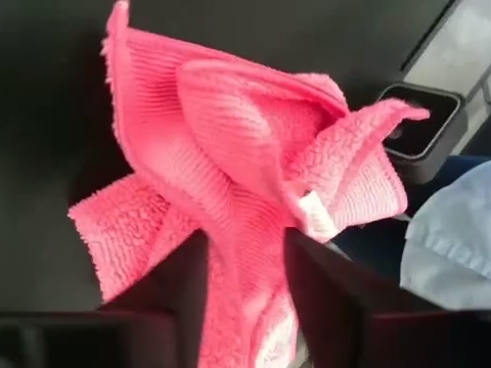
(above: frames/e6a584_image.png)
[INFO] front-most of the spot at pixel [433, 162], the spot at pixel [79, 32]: The spot at pixel [79, 32]
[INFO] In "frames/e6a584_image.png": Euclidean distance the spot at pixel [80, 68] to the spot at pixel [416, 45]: 0.198 meters
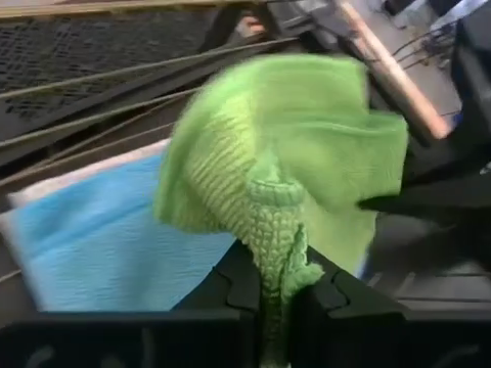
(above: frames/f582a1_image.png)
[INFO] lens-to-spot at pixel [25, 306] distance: 0.174 meters
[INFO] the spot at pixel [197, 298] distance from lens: 0.061 meters
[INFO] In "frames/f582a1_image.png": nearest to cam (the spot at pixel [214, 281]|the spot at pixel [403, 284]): The spot at pixel [214, 281]
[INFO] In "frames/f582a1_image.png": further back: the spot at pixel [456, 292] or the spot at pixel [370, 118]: The spot at pixel [456, 292]
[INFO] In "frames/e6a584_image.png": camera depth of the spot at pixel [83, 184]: 0.128 meters
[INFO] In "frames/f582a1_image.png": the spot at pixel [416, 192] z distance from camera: 0.188 meters
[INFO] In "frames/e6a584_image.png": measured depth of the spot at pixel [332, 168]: 0.123 meters
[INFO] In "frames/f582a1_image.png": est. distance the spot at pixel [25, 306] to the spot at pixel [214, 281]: 0.161 meters
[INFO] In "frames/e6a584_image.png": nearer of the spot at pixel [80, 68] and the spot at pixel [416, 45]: The spot at pixel [80, 68]
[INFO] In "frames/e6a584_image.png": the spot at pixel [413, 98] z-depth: 0.199 meters
